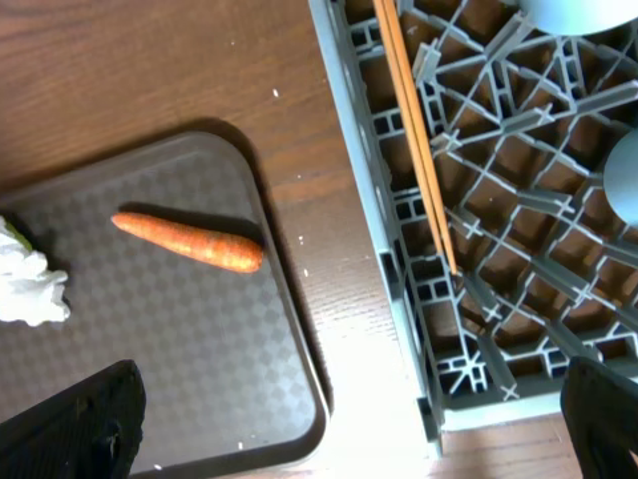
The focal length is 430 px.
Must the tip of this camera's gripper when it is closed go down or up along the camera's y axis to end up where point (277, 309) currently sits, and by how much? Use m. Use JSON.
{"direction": "down", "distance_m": 0.026}

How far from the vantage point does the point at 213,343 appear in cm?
39.4

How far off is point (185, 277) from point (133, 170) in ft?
0.335

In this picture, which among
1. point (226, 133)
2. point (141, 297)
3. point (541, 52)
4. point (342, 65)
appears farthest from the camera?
point (141, 297)

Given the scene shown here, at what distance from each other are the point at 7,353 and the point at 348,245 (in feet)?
1.157

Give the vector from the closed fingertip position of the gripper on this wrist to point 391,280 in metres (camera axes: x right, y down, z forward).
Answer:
(0.039, -0.010, 0.163)

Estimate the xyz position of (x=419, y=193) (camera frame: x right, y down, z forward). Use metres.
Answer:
(0.077, -0.035, 0.326)

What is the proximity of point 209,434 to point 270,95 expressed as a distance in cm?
31.2

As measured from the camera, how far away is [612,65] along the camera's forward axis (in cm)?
28.5

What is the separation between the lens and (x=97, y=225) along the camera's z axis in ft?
1.299

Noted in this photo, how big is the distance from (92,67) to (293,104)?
0.177 meters

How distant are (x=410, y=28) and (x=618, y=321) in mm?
271

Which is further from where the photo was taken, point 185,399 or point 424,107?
point 185,399

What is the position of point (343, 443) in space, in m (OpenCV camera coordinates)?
(0.023, 0.185, 0.390)

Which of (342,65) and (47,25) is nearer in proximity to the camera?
(342,65)

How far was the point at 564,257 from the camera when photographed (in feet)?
1.070

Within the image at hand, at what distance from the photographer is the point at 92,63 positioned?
14.73 inches

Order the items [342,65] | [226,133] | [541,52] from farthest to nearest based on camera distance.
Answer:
[226,133] → [541,52] → [342,65]

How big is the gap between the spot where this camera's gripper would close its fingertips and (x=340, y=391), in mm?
305

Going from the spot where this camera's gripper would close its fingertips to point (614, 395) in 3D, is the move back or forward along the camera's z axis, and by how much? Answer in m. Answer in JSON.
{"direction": "back", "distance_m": 0.021}

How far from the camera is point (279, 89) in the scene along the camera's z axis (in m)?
0.350

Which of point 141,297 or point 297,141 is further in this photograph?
point 141,297

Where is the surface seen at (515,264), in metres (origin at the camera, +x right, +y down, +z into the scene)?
(0.155, 0.019, 0.332)

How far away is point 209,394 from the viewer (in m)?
0.403

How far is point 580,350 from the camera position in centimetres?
28.3

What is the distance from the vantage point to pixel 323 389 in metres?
0.385

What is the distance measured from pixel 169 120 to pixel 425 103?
0.212 meters
